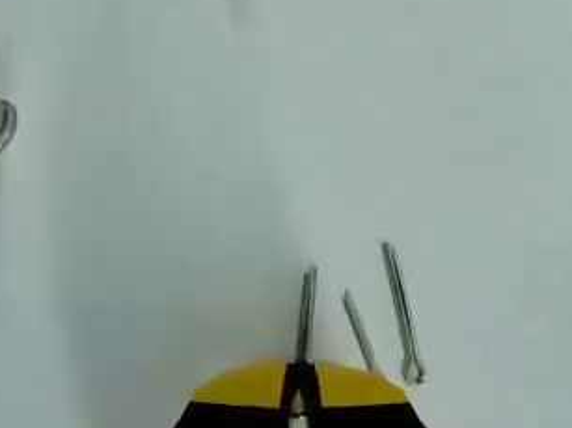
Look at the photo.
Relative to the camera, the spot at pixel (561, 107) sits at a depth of 0.177 m.
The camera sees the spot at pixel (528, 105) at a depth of 0.172 m.
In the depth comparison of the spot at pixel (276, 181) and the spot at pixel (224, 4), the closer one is the spot at pixel (276, 181).
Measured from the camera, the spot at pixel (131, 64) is 0.153 m away.
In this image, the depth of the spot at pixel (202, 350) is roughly 0.123 m.
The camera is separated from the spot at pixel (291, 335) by 0.128 m.
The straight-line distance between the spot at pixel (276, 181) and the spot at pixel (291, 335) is 0.055 m.
